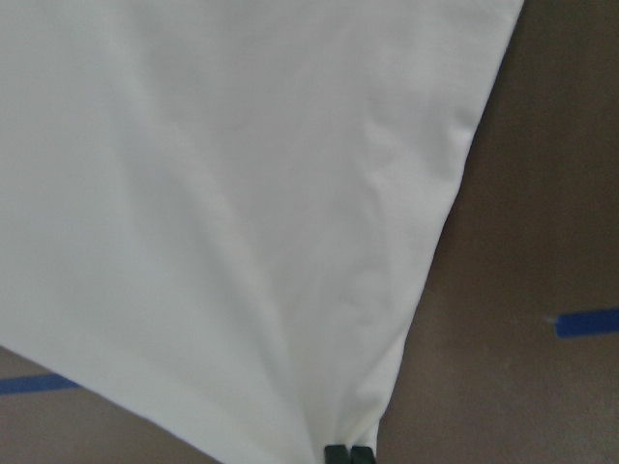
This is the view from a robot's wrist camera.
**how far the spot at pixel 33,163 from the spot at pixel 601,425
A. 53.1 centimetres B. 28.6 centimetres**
B

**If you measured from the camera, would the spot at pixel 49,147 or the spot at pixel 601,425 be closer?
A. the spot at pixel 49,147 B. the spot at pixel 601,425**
B

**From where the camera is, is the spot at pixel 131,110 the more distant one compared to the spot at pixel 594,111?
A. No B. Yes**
B

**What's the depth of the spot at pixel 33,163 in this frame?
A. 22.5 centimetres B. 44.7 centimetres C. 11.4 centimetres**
A

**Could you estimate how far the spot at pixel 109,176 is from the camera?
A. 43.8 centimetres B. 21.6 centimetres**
B

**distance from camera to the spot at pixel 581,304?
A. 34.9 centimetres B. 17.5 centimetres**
B

